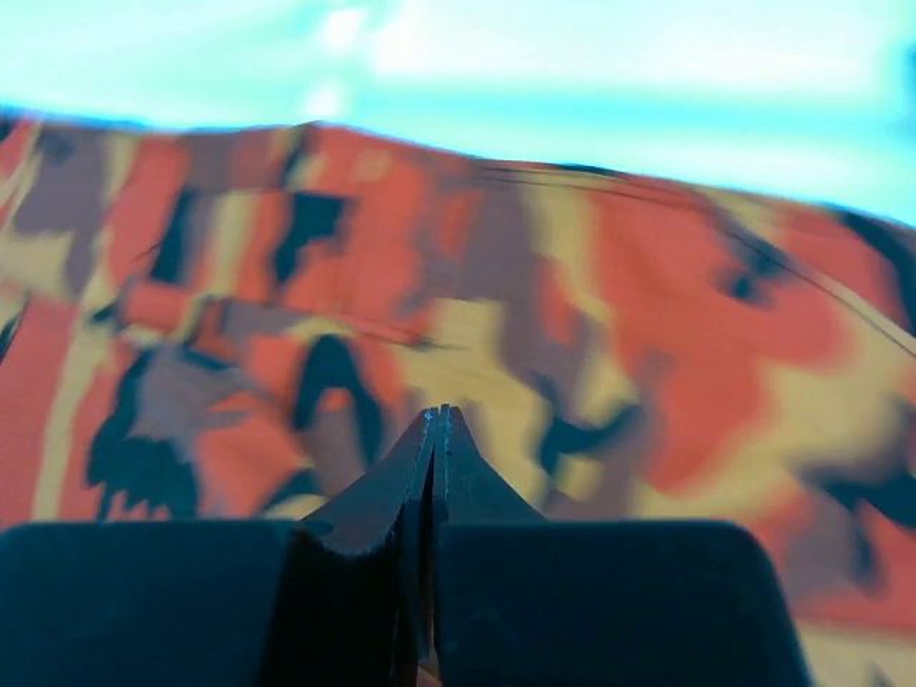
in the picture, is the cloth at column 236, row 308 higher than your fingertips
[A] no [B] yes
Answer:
B
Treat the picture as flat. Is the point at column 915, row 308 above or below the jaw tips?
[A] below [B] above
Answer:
B
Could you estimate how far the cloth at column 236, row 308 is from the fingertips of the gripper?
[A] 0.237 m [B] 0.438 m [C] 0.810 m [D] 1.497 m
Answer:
A
